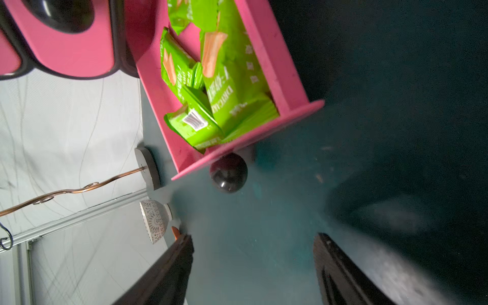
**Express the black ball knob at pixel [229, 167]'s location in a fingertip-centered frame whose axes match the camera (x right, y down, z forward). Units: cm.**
(-1.4, -3.7, 3.3)

